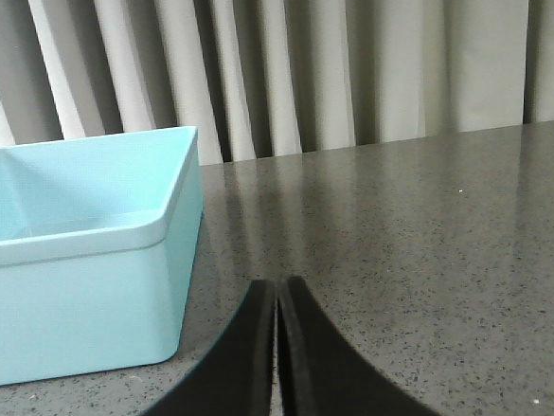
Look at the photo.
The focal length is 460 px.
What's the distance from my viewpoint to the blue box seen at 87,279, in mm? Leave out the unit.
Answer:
277
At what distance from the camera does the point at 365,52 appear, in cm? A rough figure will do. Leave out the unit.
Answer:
74
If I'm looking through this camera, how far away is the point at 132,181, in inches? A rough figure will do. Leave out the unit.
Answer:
23
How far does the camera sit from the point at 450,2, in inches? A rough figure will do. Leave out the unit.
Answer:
28
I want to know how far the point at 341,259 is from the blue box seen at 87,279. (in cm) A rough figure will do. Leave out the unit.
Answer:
22
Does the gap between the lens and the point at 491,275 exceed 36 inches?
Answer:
No.
